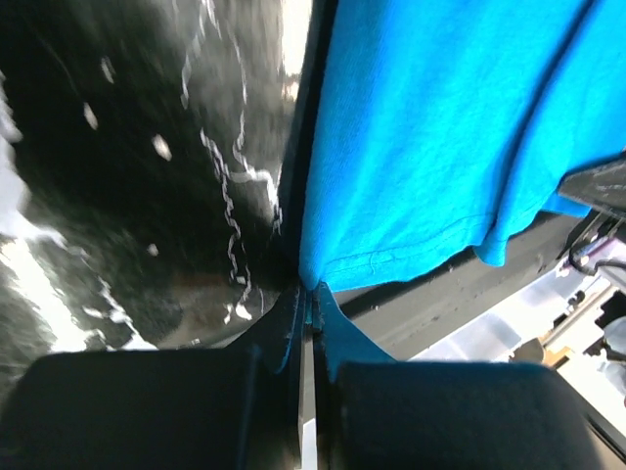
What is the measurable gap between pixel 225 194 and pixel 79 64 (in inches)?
1.75

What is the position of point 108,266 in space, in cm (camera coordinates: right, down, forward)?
(-5.2, 0.7, 9.6)

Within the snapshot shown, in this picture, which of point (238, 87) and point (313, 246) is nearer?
point (238, 87)

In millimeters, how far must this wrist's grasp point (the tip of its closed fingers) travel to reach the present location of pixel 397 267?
52

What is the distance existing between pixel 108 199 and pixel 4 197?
0.059 ft

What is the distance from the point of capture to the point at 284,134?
99 mm

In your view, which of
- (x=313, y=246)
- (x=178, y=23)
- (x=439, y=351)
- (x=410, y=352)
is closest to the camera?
(x=178, y=23)

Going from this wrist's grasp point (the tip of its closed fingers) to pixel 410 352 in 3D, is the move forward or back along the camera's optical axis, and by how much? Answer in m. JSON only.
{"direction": "forward", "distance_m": 0.166}

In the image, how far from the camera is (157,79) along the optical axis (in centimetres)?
7.3

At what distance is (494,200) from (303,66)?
145 mm

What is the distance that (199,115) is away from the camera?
82 mm

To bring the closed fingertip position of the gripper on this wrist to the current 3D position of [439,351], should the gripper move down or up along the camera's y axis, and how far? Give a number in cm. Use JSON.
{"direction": "down", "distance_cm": 9.2}

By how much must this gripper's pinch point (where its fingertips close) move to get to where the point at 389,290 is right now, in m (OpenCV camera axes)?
(0.044, 0.010, 0.064)

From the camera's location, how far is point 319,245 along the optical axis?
129mm

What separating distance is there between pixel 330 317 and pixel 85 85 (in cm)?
7.4

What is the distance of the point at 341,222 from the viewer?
0.130 m

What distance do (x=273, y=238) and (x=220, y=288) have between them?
0.080 ft

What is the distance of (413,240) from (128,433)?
159 millimetres

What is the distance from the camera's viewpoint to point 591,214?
1.117ft

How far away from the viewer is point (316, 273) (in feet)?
0.446

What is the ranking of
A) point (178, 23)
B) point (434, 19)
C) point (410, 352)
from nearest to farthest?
point (178, 23), point (434, 19), point (410, 352)

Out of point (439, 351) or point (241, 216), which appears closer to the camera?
point (241, 216)

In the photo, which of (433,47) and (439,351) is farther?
(439,351)

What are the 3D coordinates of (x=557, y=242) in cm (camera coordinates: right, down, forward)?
(22.5, 0.4, 35.1)

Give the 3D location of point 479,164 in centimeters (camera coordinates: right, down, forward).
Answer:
(7.2, -3.3, 16.6)

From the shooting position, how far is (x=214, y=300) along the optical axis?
0.130 metres

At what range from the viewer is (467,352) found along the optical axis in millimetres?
465
